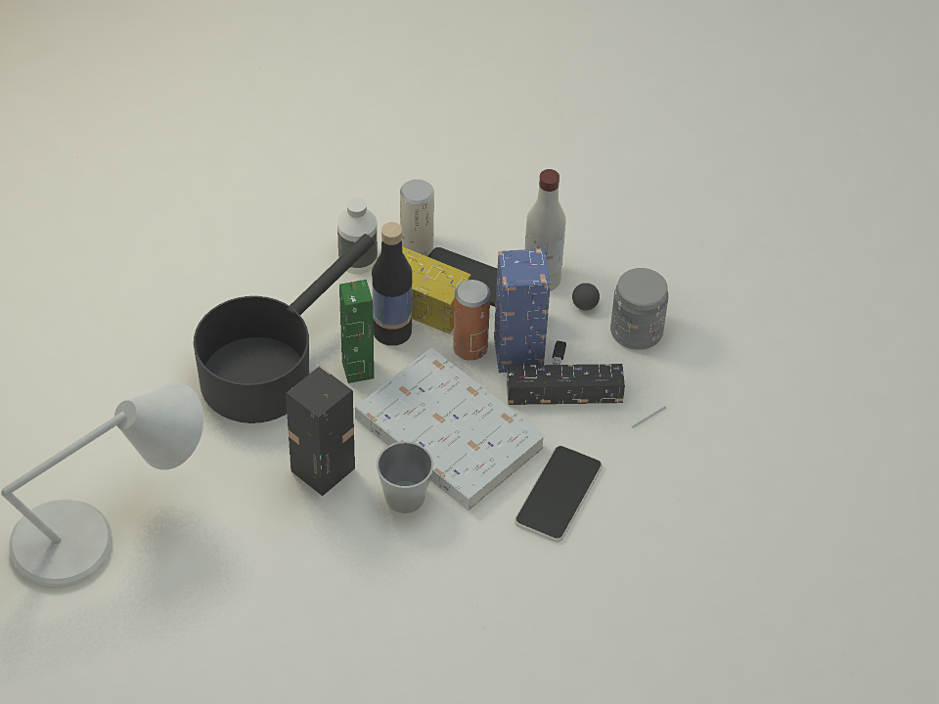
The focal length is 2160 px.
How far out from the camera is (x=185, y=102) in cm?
361.6

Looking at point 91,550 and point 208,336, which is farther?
point 208,336

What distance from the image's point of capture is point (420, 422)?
3167 millimetres

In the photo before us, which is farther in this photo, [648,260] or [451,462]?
[648,260]

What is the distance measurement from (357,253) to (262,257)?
21.3 cm

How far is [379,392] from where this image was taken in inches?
125.99

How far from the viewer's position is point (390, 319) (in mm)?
3246

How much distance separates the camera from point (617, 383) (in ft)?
10.519

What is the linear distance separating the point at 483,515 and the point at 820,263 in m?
0.729

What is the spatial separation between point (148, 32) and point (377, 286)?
2.642 feet

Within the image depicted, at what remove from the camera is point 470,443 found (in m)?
3.145

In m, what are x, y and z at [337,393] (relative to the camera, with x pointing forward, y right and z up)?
(2.998, -0.183, -0.058)

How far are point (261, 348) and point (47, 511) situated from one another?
1.395ft

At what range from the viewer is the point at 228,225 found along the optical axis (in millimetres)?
3443

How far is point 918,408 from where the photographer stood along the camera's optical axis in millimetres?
3244

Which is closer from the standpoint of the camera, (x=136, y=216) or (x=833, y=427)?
(x=833, y=427)

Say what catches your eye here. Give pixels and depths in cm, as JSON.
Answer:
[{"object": "can", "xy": [417, 216], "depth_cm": 332.6}, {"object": "USB stick", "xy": [558, 352], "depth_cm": 328.5}]

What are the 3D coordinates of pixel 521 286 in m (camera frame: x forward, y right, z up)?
(3.115, 0.076, 0.094)
